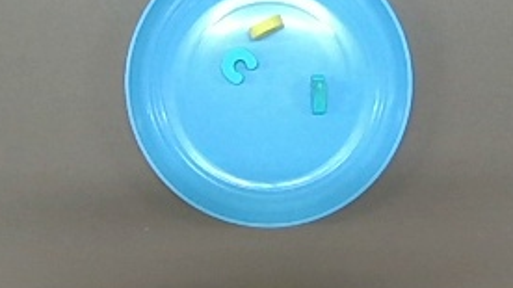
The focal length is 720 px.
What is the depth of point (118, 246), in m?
0.550
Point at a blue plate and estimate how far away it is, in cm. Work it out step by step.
Location: (268, 64)
Edge pixels: (127, 82), (411, 82)
Size in the image = 411 - 127 = 284 px
Actual size ≈ 19.7 cm
Distance = focal length * actual size / size in the image = 720 * 19.7 / 284 = 49.9 cm
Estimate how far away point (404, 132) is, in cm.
52.6
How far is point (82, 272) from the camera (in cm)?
55.5
